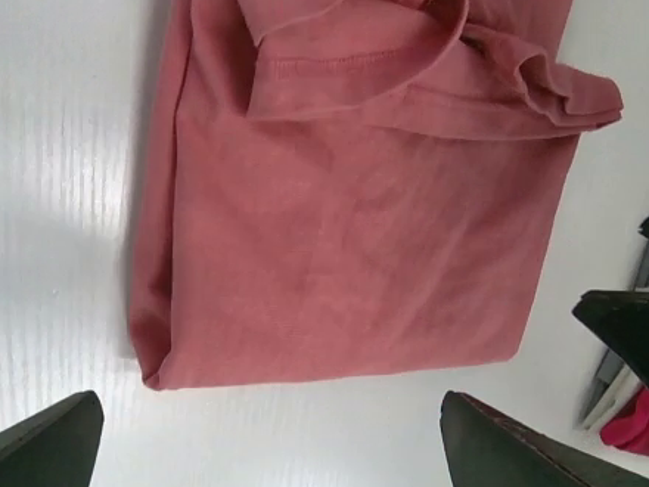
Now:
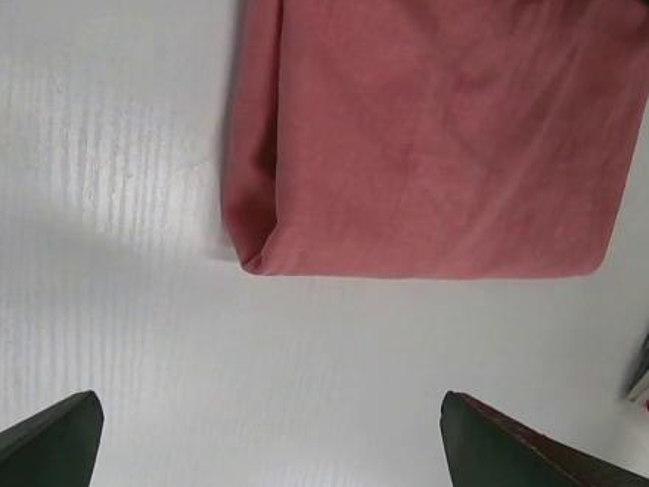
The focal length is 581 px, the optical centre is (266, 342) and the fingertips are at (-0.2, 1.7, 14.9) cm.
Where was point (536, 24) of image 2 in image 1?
[437, 147]
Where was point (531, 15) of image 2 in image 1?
[432, 141]
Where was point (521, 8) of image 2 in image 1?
[420, 136]
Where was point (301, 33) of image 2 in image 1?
[194, 175]
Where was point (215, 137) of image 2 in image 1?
[118, 265]
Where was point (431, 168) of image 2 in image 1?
[330, 285]
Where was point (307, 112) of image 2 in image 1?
[200, 247]
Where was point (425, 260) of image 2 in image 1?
[331, 364]
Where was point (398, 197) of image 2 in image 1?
[297, 313]
